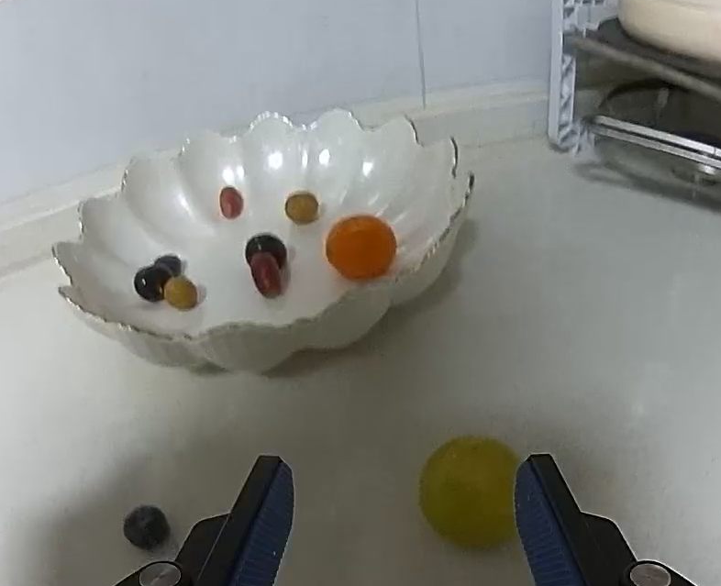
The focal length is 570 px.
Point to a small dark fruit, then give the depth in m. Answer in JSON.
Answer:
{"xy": [144, 525], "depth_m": 0.239}

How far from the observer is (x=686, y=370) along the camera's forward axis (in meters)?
0.287

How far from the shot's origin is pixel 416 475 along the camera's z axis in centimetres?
26.1

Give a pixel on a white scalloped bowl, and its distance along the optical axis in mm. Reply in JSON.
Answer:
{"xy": [396, 145], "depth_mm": 432}

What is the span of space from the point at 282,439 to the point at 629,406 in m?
0.186

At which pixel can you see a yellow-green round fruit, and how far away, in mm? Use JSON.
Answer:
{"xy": [469, 493], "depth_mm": 209}

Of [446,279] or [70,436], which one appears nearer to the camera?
[70,436]

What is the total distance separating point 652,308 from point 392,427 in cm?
18.9

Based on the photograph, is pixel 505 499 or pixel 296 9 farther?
pixel 296 9

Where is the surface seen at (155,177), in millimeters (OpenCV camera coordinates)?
(-171, -96, 444)

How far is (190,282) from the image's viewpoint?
369 millimetres

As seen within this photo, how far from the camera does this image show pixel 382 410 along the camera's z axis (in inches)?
11.69

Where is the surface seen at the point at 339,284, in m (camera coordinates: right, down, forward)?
(-0.014, -0.005, 0.375)

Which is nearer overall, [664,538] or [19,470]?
[664,538]

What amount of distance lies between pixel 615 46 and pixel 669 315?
0.722ft

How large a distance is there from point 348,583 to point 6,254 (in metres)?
0.449

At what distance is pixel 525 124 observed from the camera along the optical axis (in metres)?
0.543

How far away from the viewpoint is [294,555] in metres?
0.234

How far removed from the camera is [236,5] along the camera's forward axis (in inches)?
16.74

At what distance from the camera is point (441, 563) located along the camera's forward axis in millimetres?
222
